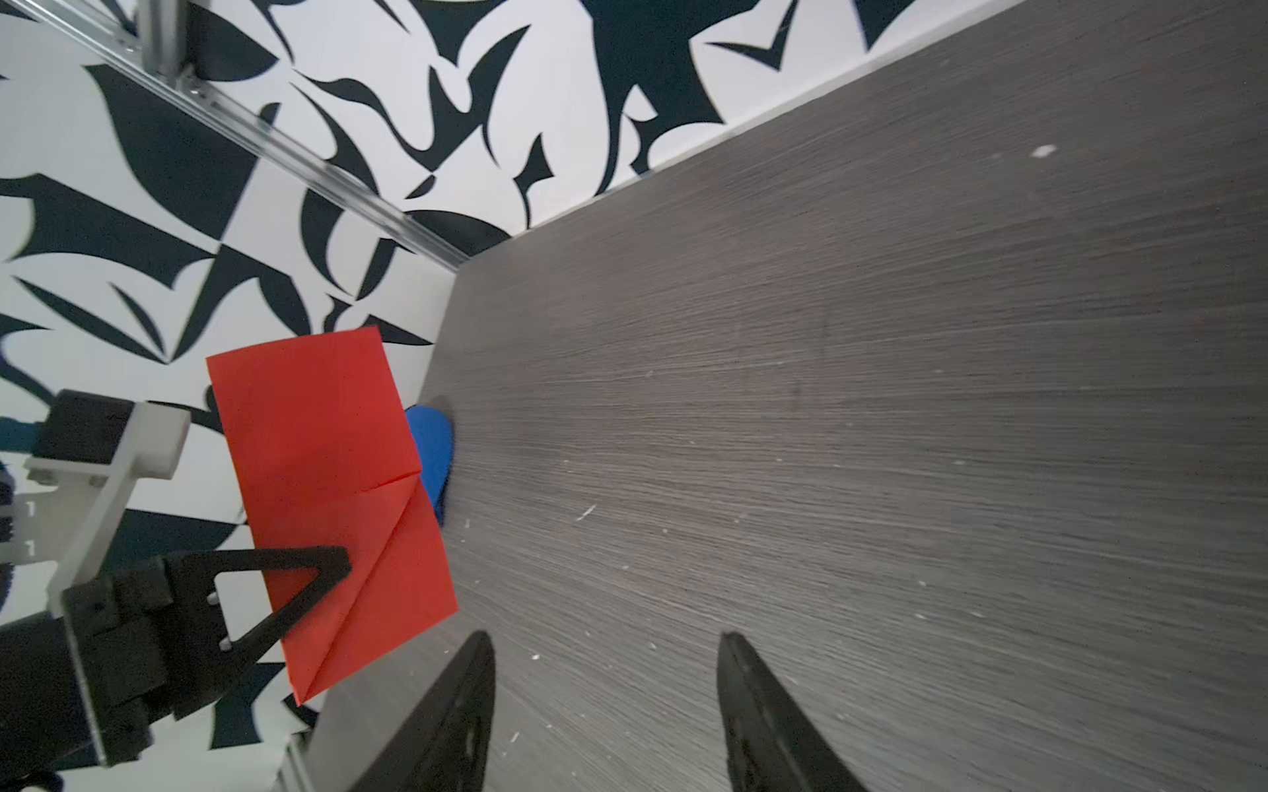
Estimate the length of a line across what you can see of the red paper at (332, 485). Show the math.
Real size: about 19.2 cm
Edge pixels: (293, 339), (379, 657)
Size in pixels = sqrt((379 - 293)^2 + (657 - 339)^2) = 329 px
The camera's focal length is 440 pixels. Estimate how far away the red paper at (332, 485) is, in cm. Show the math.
Distance = focal length * real size / size in pixels = 440 * 19.2 / 329 = 25.7 cm
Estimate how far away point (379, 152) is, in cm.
60.7
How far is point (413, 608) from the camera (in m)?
0.279
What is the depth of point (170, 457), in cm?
21.4
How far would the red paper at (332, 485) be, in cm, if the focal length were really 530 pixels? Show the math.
Distance = focal length * real size / size in pixels = 530 * 19.2 / 329 = 30.9 cm
